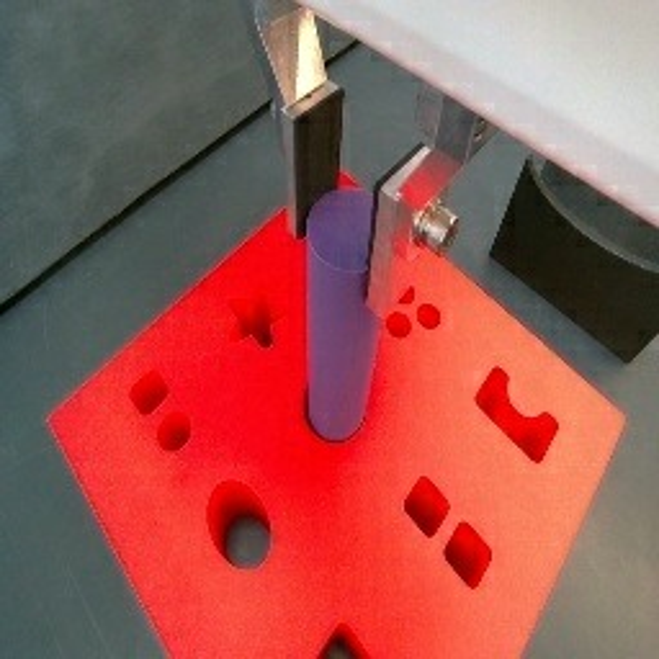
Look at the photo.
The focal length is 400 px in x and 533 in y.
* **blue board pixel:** Not in this picture
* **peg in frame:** Yes
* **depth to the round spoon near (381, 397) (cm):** Not in view
